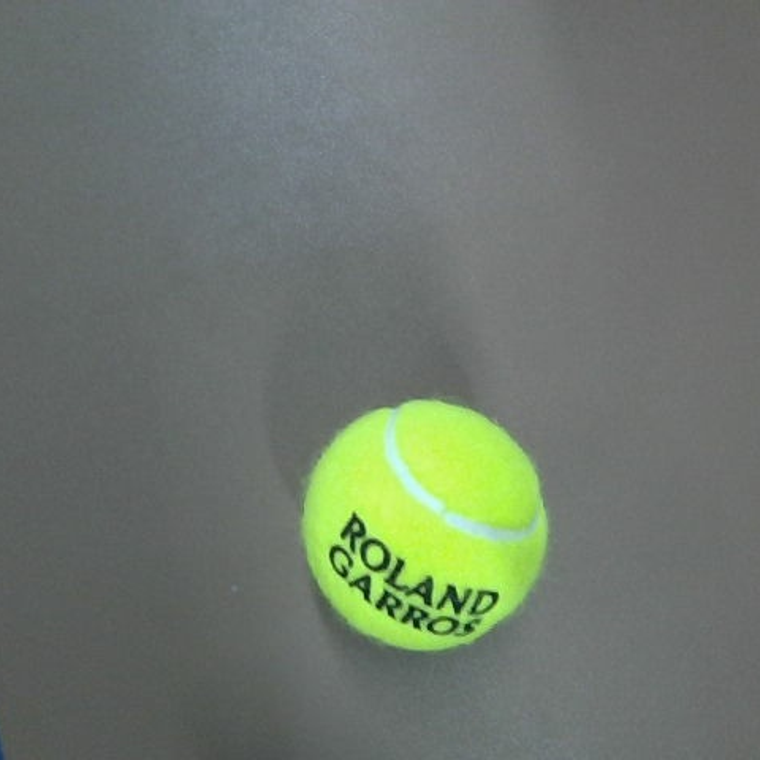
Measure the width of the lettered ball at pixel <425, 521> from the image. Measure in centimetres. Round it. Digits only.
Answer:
6
